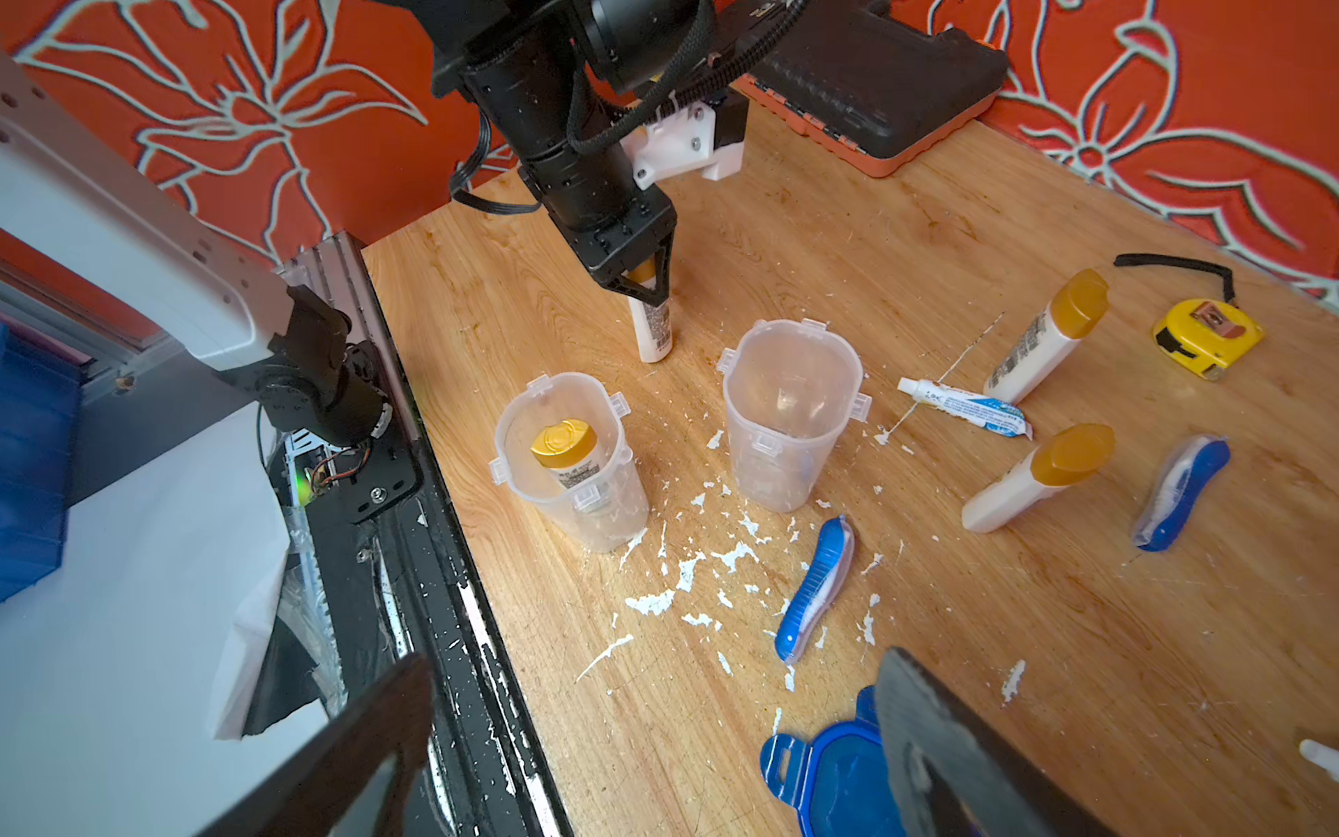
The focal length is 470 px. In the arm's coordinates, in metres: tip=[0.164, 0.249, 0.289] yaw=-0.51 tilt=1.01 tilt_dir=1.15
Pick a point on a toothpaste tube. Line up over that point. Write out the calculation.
Toothpaste tube: pixel (983, 411)
Where the gripper would land: (710, 700)
Gap right in the picture ~ 0.230 m
Gap up in the picture ~ 0.191 m
Picture right, in the arm's axes = (cos(yaw), sin(yaw)) = (cos(-0.51), sin(-0.51)) = (0.873, -0.488)
Picture up, in the arm's axes = (-sin(yaw), cos(yaw)) = (0.488, 0.873)
Move = gap right * picture right + gap up * picture up = 0.230 * (0.873, -0.488) + 0.191 * (0.488, 0.873) = (0.294, 0.055) m
Target = tip + move = (0.164, 0.249) + (0.294, 0.055) = (0.458, 0.304) m
Distance to move = sqrt(0.294**2 + 0.055**2) = 0.299 m
Lined up to begin with (within 0.02 m)? 0.299 >= 0.02, so no
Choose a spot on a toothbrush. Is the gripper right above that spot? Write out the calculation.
Toothbrush: pixel (834, 550)
Where the gripper would land: (710, 700)
Gap right in the picture ~ 0.096 m
Gap up in the picture ~ 0.090 m
Picture right, in the arm's axes = (cos(yaw), sin(yaw)) = (cos(-0.51), sin(-0.51)) = (0.873, -0.488)
Picture up, in the arm's axes = (-sin(yaw), cos(yaw)) = (0.488, 0.873)
Move = gap right * picture right + gap up * picture up = 0.096 * (0.873, -0.488) + 0.090 * (0.488, 0.873) = (0.128, 0.032) m
Target = tip + move = (0.164, 0.249) + (0.128, 0.032) = (0.292, 0.281) m
Distance to move = sqrt(0.128**2 + 0.032**2) = 0.132 m
Lined up (within 0.02 m)? 0.132 >= 0.02, so no
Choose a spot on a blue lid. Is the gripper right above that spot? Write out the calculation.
Blue lid: pixel (830, 777)
Where the gripper would land: (710, 700)
Gap right in the picture ~ 0.073 m
Gap up in the picture ~ -0.038 m
Picture right, in the arm's axes = (cos(yaw), sin(yaw)) = (cos(-0.51), sin(-0.51)) = (0.873, -0.488)
Picture up, in the arm's axes = (-sin(yaw), cos(yaw)) = (0.488, 0.873)
Move = gap right * picture right + gap up * picture up = 0.073 * (0.873, -0.488) + (-0.038) * (0.488, 0.873) = (0.045, -0.069) m
Target = tip + move = (0.164, 0.249) + (0.045, -0.069) = (0.209, 0.180) m
Distance to move = sqrt(0.045**2 + (-0.069)**2) = 0.082 m
Lined up (within 0.02 m)? 0.082 >= 0.02, so no
